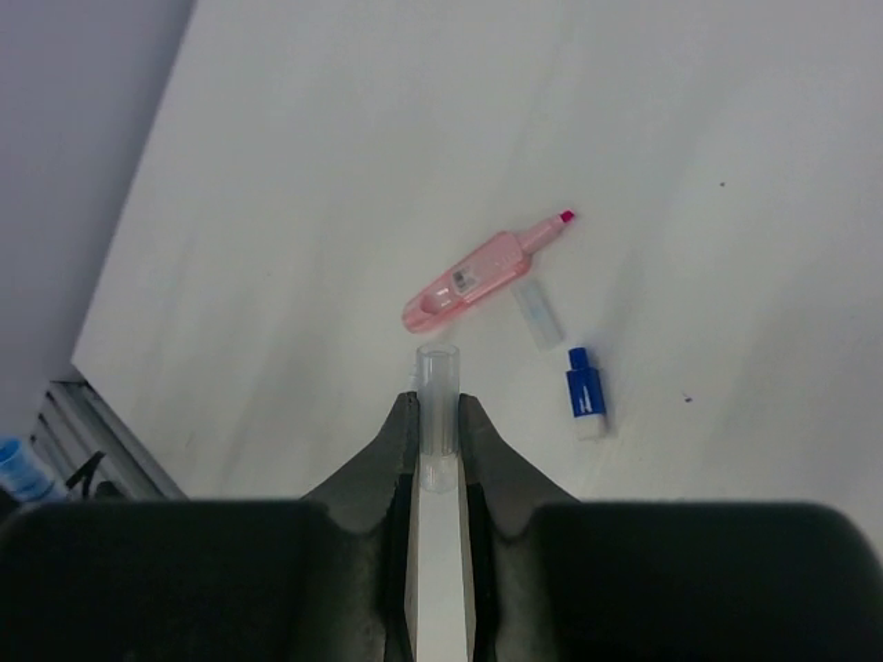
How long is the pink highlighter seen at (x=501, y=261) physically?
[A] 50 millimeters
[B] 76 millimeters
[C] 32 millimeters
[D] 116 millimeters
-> [D]
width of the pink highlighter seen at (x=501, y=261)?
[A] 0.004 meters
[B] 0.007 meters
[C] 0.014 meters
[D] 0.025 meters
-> [D]
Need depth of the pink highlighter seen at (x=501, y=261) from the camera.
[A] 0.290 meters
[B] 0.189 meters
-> [A]
